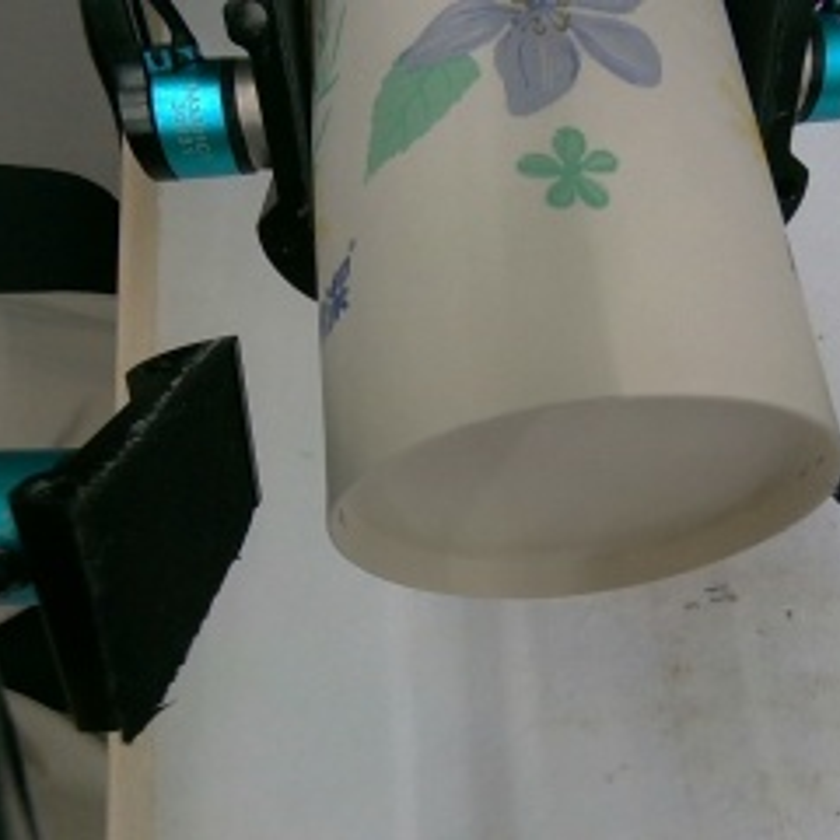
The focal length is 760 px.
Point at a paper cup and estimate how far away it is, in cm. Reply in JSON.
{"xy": [498, 159], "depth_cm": 6.3}
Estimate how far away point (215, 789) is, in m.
0.198
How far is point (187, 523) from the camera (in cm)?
8.3
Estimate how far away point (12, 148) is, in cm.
99.0
